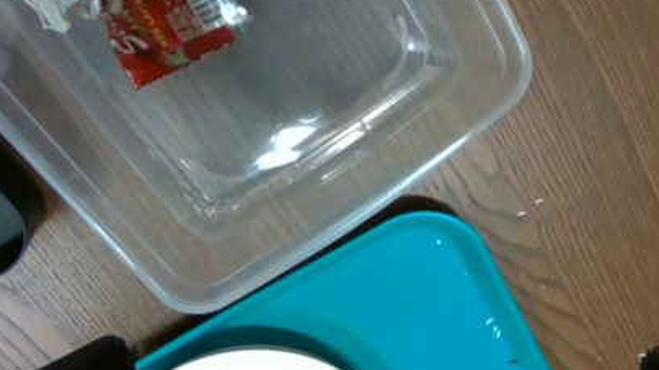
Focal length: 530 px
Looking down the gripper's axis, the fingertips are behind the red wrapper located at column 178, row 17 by 19.9 cm.
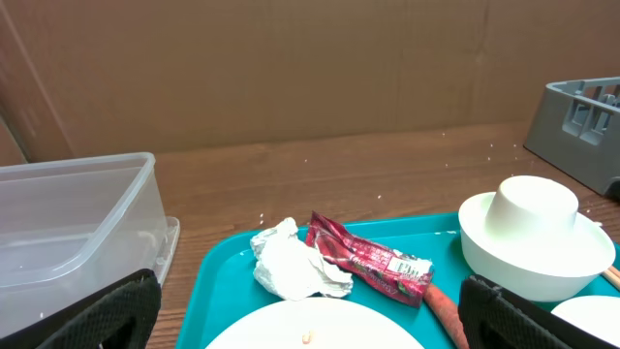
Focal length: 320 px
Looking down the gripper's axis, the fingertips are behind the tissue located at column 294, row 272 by 14.3 cm.
